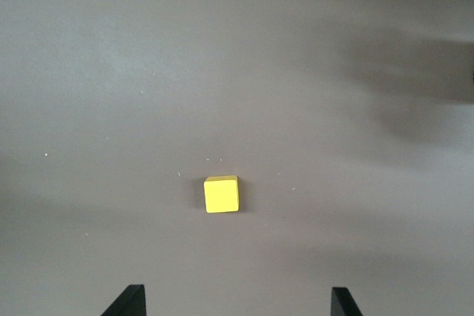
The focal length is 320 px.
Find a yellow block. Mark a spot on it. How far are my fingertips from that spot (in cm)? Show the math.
Where the fingertips would meet: pixel (241, 295), depth ≈ 16.4 cm
Yellow block: pixel (221, 190), depth ≈ 48.2 cm
Ahead = object depth - fingertip depth = 48.2 - 16.4 = 31.8 cm
Right of the fingertips ≈ -5.1 cm
Down from the fingertips ≈ -4.4 cm
Straight-line distance = √(ahead² + right² + down²) = √(31.8² + (-5.1)² + (-4.4)²) = 32.5 cm
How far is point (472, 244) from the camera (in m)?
0.56
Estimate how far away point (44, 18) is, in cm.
48.0
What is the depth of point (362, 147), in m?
0.53
